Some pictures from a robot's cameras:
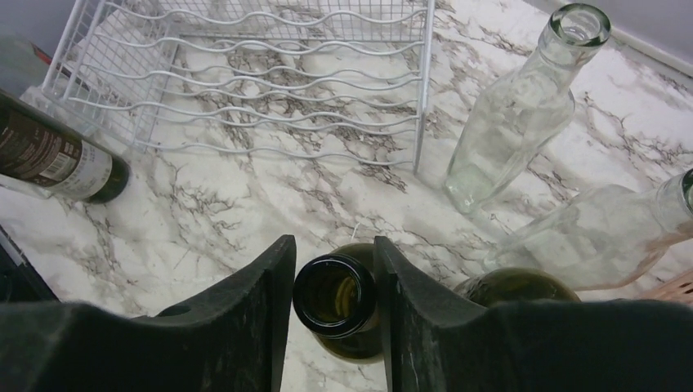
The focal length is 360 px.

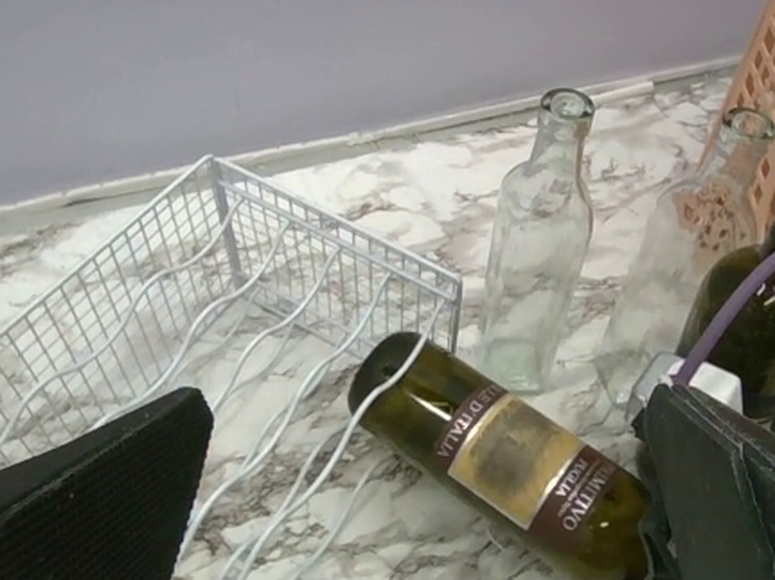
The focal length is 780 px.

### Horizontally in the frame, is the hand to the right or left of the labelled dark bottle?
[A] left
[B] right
[A]

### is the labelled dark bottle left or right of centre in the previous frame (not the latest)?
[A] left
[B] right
[A]

